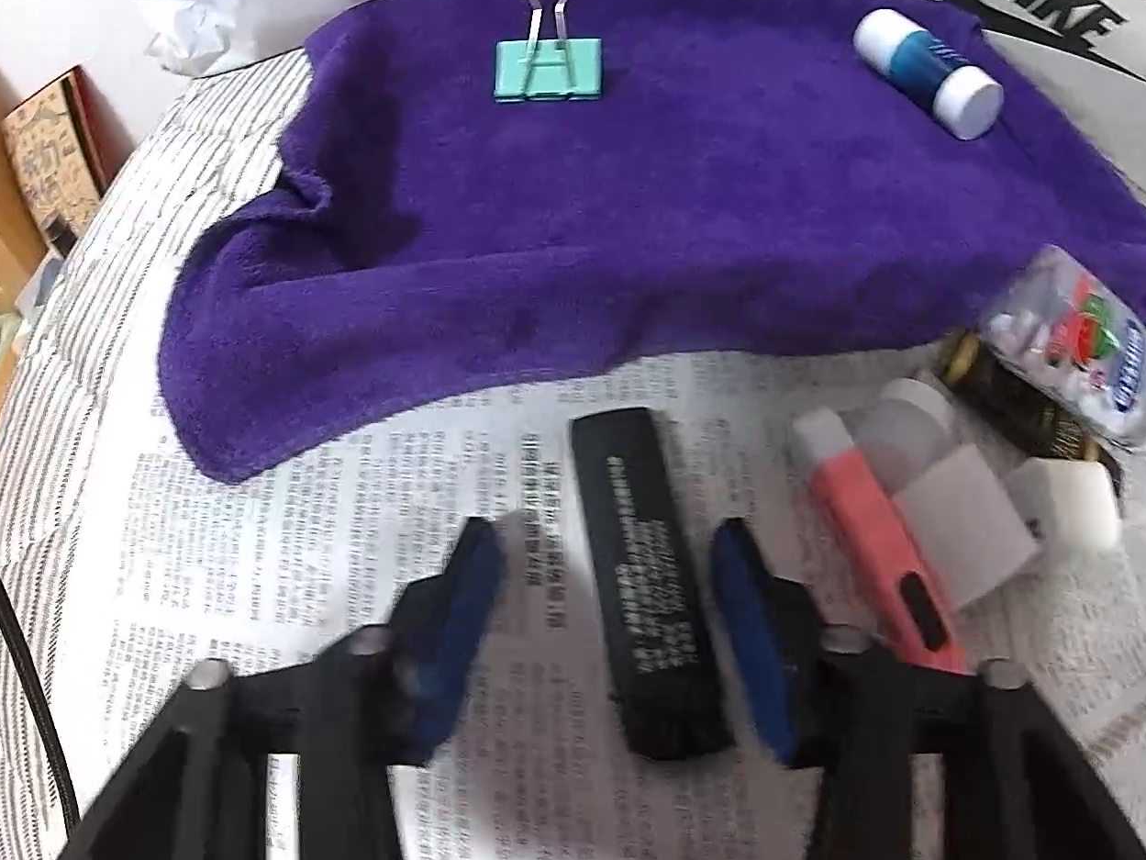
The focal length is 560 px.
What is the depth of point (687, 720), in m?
0.10
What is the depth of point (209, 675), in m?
0.06
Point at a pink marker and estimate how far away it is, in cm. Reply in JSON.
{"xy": [880, 542], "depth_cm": 10.8}
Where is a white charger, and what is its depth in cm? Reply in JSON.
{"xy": [1068, 506], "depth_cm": 9.9}
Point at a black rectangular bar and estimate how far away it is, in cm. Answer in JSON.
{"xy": [646, 588], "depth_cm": 11.3}
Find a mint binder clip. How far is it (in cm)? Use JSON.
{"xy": [551, 70], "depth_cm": 20.1}
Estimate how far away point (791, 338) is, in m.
0.14
